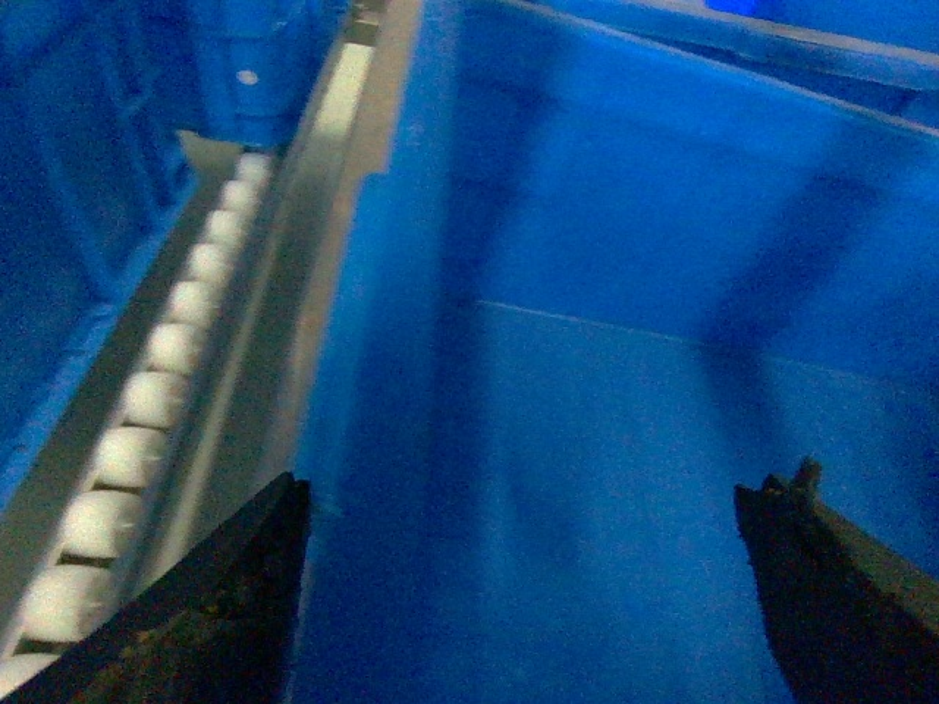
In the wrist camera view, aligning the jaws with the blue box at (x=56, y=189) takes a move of 21 cm to the left and 0 cm up.
